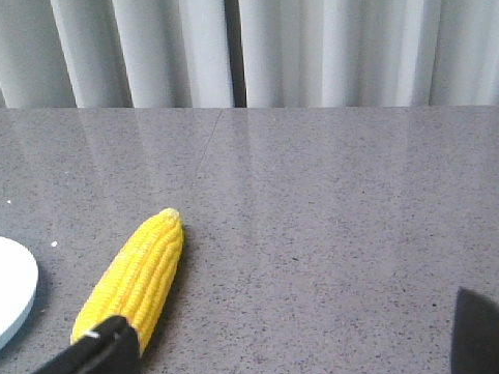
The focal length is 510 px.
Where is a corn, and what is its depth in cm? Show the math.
Location: (131, 290)
Opposite edges: (107, 269), (167, 295)
Apparent size = √((167 − 107)² + (295 − 269)²) = 65 px
Actual size ≈ 4.8 cm
Distance = focal length × actual size / apparent size = 510 × 4.8 / 65 = 37.7 cm
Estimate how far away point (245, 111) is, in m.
0.754
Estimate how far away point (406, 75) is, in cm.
73.7
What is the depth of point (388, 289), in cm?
42.5
